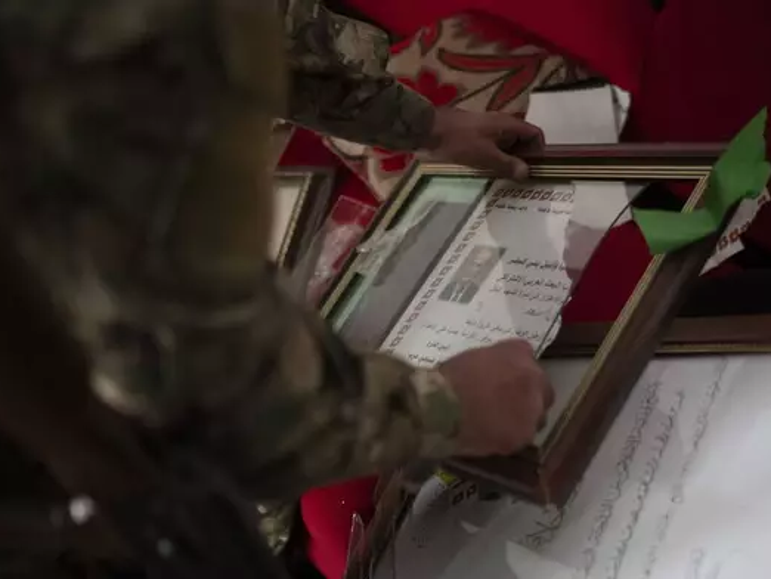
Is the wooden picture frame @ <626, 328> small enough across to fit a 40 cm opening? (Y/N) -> Y
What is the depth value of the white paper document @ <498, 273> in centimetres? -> 147 cm
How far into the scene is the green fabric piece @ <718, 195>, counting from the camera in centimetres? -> 131 cm
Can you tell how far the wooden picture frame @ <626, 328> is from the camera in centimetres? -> 130 cm
